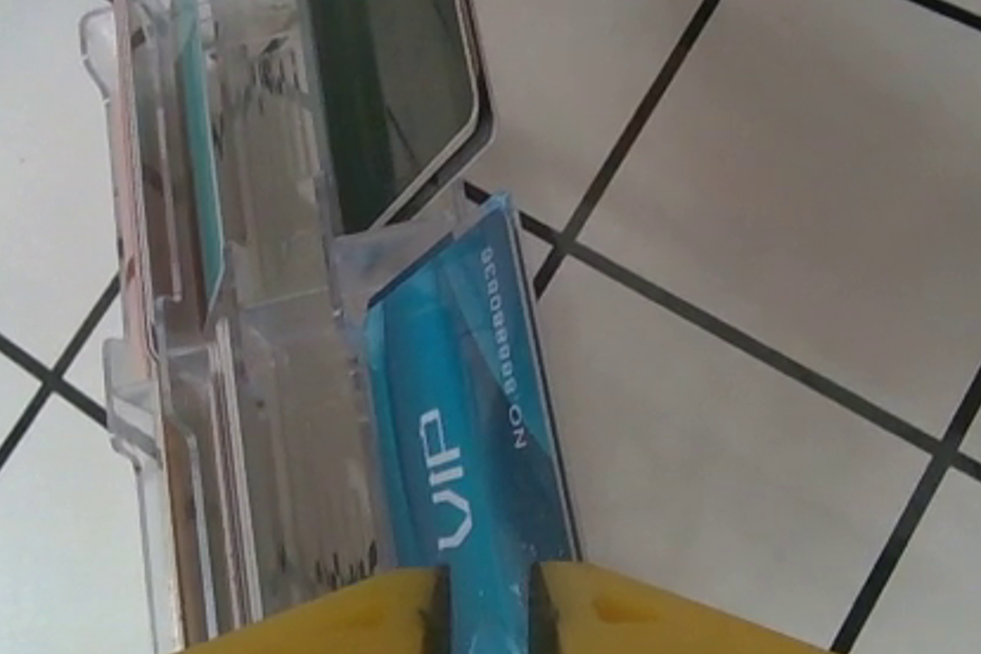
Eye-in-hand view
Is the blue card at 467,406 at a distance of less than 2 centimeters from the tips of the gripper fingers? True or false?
False.
